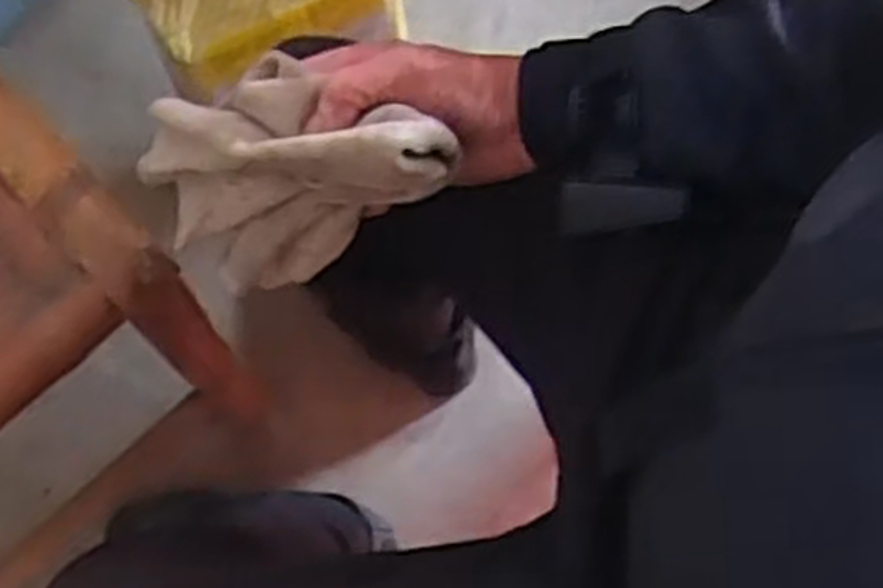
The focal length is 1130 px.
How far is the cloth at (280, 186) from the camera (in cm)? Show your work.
Endpoints: (176, 251), (438, 120)
Real size ≈ 16.0 cm
Size in pixels = √((438 - 176)² + (251 - 120)²) = 293 px
Distance = focal length · real size / size in pixels = 1130 · 16.0 / 293 = 61.7 cm
